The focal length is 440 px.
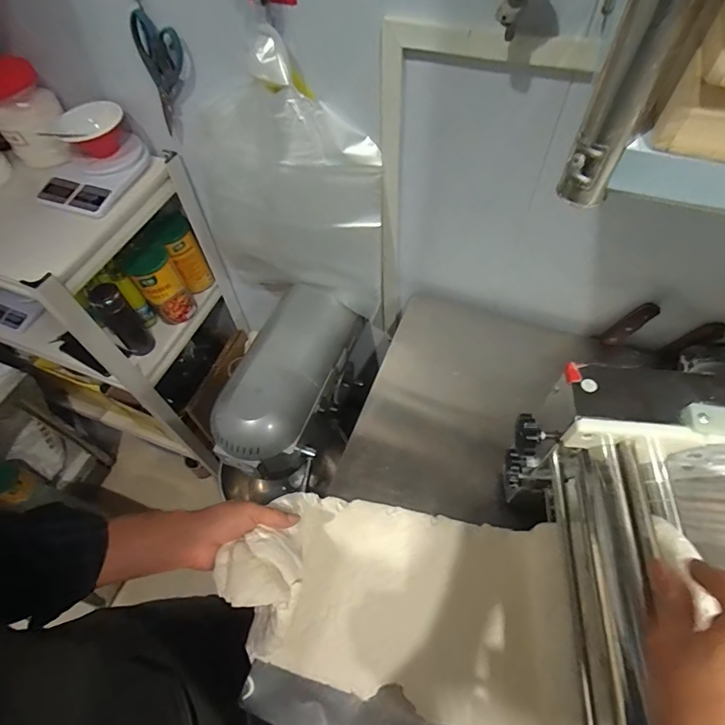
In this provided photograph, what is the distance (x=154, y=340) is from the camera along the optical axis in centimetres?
115.5

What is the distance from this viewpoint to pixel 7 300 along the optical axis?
47.21 inches

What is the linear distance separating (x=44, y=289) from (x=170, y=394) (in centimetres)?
60.5

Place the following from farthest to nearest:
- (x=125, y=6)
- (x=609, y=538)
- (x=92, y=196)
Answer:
(x=92, y=196) → (x=125, y=6) → (x=609, y=538)

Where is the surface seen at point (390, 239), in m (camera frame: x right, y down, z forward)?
(0.056, -0.243, 0.873)

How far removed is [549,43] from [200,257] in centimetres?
91.1

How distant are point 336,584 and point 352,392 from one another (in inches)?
28.21

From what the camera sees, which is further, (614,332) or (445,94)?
(614,332)

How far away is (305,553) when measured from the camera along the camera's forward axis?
0.664 meters

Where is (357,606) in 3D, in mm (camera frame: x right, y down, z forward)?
(-7, 353, 638)

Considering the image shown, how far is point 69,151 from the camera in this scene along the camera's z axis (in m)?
0.936

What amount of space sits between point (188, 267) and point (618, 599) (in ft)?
3.652

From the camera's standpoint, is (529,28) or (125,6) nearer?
(529,28)

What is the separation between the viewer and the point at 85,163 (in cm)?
94.1

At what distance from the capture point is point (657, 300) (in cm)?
80.3

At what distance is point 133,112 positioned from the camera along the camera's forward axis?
923 millimetres

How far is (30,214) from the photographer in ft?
3.113

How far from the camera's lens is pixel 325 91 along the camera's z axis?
68.4 centimetres

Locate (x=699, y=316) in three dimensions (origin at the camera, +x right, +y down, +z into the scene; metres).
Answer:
(0.601, -0.082, 0.787)

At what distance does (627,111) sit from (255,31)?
1.964ft

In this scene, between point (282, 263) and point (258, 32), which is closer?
point (258, 32)

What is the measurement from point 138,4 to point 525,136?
67.8cm

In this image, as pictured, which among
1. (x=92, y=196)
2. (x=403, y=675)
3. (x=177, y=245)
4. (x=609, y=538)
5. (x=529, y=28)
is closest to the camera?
(x=609, y=538)
